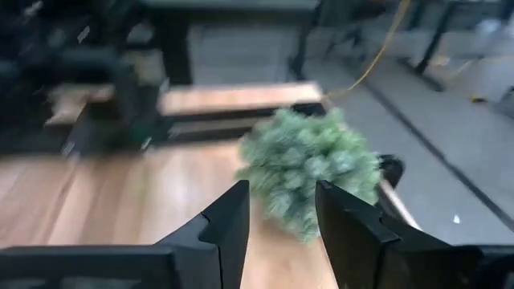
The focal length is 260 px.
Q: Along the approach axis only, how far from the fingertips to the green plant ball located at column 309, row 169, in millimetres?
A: Around 116 millimetres to go.
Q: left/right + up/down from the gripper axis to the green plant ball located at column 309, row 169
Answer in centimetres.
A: Shift 3.1 centimetres right and 4.6 centimetres down.
